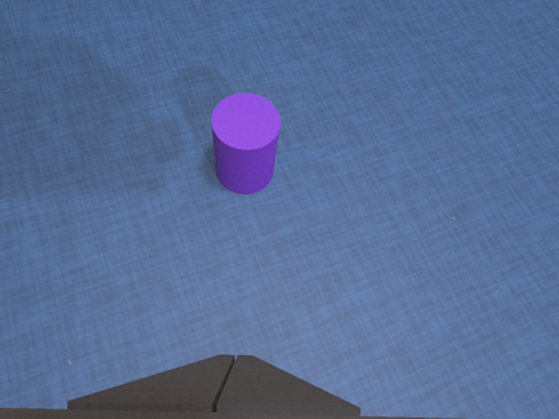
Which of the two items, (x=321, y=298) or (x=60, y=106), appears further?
(x=60, y=106)

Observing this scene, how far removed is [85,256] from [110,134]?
0.238 feet

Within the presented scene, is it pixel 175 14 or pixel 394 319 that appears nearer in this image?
pixel 394 319

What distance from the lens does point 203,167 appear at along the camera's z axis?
26.0 centimetres

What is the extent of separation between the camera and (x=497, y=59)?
1.031 ft

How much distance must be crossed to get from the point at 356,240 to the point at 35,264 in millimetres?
162

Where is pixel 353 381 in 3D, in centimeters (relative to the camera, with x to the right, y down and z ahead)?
(3.4, 8.0, 21.7)

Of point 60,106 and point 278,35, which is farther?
point 278,35

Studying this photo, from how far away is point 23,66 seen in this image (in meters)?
0.278

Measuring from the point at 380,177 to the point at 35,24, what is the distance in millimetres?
234

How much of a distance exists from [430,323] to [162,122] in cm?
18.2

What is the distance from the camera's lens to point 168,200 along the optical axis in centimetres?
24.9

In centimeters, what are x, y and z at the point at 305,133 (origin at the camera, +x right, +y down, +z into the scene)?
(1.5, -4.4, 27.5)

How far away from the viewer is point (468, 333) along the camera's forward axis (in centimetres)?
23.2

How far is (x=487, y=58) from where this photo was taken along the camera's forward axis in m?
0.314

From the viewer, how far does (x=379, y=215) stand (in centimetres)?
25.6

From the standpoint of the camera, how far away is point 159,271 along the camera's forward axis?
0.761 feet
